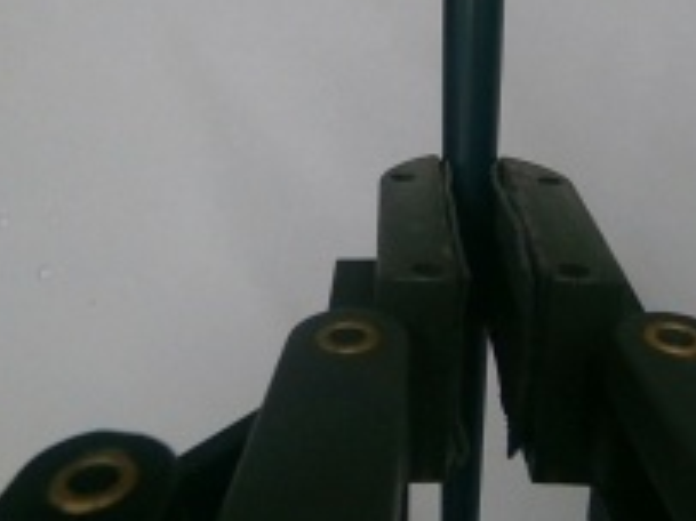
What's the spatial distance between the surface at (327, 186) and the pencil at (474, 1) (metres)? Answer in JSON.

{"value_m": 0.110}

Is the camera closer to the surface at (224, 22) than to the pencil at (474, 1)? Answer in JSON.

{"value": false}

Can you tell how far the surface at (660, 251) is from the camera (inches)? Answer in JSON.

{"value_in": 6.3}

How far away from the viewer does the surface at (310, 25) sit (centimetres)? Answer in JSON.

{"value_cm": 20.8}

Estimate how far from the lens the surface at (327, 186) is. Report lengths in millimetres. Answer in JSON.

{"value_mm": 185}

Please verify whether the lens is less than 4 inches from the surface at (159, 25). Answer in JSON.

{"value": false}

